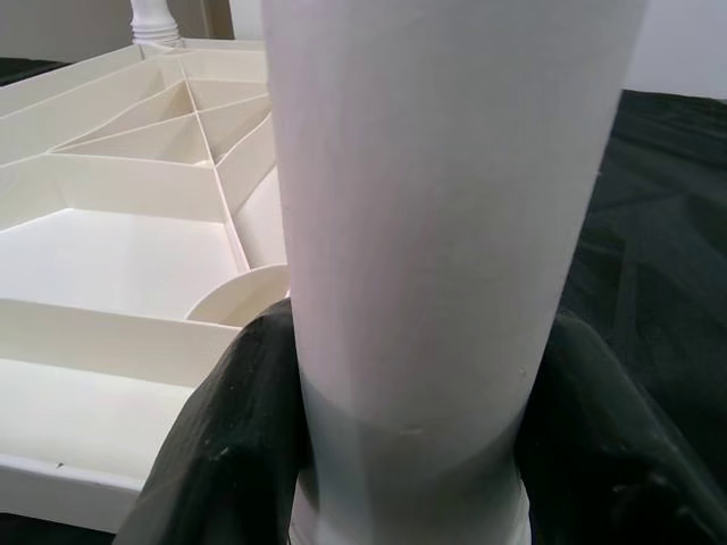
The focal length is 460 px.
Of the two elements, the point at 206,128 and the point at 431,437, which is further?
the point at 206,128

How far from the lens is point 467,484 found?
2.51 inches

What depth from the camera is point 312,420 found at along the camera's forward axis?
0.215 feet

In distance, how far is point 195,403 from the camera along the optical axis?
0.06m

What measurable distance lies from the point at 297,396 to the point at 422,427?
0.060 ft

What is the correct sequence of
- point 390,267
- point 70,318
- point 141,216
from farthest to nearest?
point 141,216, point 70,318, point 390,267

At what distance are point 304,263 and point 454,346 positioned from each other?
20 millimetres

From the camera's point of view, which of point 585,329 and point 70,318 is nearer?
point 585,329

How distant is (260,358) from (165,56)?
1.425ft

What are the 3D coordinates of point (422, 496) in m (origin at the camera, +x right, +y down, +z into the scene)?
(0.008, 0.032, 0.064)

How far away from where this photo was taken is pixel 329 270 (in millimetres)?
52

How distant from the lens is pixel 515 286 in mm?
50

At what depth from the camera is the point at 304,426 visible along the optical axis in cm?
6.8

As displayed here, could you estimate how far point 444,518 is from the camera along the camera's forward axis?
0.07m

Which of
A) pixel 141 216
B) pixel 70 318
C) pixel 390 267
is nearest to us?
pixel 390 267

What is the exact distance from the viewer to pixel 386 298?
5.1 cm

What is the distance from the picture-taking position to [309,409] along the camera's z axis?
0.07 m

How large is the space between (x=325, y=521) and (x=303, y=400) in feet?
0.07

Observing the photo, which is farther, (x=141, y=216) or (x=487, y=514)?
(x=141, y=216)

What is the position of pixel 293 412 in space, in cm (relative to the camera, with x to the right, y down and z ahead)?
(-1.0, 2.0, 6.4)

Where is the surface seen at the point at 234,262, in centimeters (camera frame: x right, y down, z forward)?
(-6.0, -0.2, 21.1)

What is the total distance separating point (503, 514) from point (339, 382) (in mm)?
36
